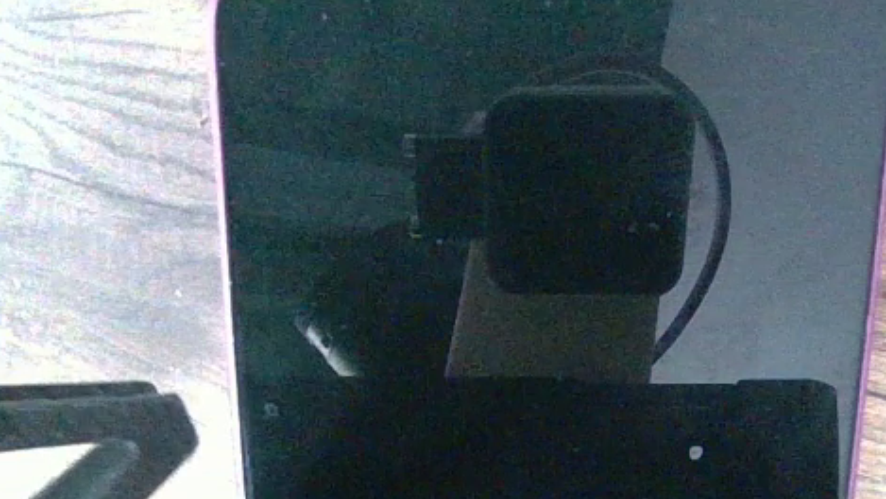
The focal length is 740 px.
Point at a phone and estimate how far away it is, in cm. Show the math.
Location: (554, 167)
Endpoints: (235, 359), (866, 359)
Size in the image = 866 − 235 = 631 px
Physical size ≈ 7.0 cm
Distance = focal length × physical size ÷ size in the image = 740 × 7.0 ÷ 631 = 8.2 cm
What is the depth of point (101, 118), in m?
0.274
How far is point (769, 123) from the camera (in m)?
0.075
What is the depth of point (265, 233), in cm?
8.0
